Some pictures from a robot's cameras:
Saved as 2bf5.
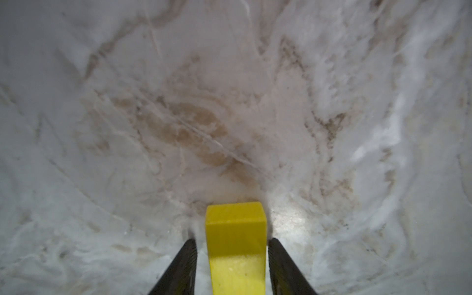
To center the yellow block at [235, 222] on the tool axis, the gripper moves 1 mm to the right and 27 mm up.
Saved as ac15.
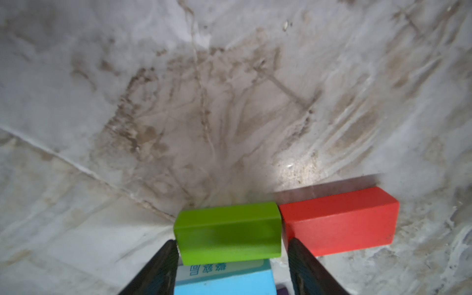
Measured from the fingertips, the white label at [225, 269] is 26 mm away.
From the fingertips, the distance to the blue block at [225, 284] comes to 33 mm.
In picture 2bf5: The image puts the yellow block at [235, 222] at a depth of 76 mm.
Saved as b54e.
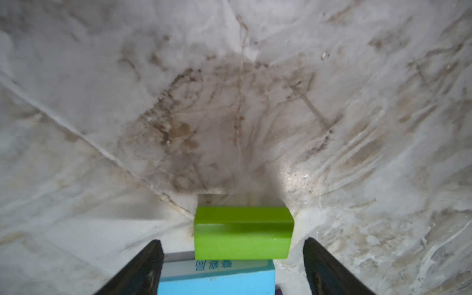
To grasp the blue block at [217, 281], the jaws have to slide left.
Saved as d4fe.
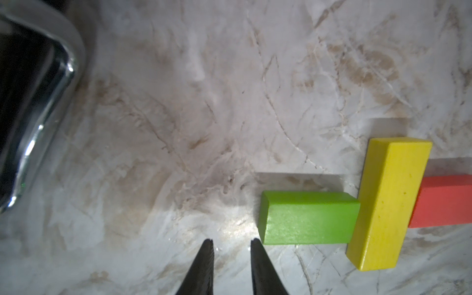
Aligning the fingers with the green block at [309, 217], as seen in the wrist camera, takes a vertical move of 9 mm up.
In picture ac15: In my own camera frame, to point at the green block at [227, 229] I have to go up.
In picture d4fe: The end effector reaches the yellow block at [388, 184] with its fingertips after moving 96 mm to the right, 26 mm up and 21 mm forward.
